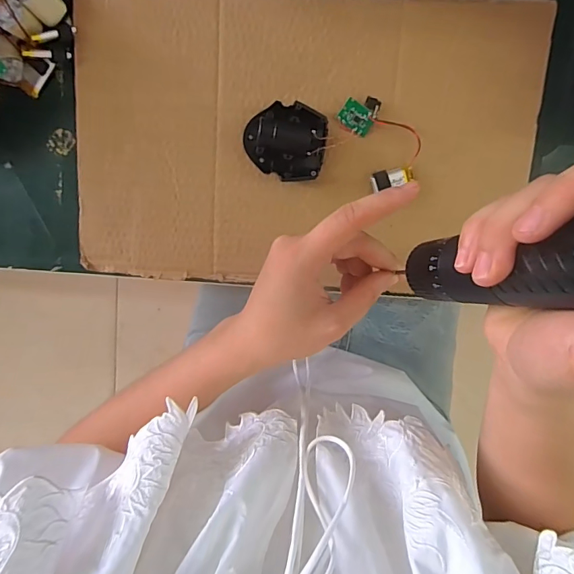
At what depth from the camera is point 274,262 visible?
26.2 cm

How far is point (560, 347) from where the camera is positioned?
0.158 meters

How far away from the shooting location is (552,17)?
0.308 metres

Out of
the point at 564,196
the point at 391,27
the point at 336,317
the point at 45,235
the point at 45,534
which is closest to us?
the point at 564,196

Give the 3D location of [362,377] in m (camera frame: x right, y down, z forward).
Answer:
(0.070, 0.084, 0.400)

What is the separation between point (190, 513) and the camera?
0.248 metres

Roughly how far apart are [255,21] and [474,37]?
0.159 meters

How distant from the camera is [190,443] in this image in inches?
12.22

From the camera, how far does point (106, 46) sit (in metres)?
0.318

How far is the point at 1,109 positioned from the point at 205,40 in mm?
166

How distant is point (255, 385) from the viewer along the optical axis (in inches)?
15.21

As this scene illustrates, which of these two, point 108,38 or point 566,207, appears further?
point 108,38

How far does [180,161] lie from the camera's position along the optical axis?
0.333 meters

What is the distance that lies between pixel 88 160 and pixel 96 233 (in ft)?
0.183

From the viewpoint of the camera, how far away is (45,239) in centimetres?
34.8

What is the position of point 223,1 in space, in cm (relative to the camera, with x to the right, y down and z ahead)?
(-4.6, -20.5, 31.1)

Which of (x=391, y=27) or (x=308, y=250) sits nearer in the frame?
(x=308, y=250)

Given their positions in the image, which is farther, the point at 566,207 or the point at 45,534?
the point at 45,534

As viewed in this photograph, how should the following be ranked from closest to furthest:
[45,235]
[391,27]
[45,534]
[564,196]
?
[564,196] < [45,534] < [391,27] < [45,235]

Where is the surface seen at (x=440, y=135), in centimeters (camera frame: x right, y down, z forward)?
(11.5, -11.4, 32.3)

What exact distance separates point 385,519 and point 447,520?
0.041 metres

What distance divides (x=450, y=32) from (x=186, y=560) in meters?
0.375

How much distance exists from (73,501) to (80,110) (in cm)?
26.8
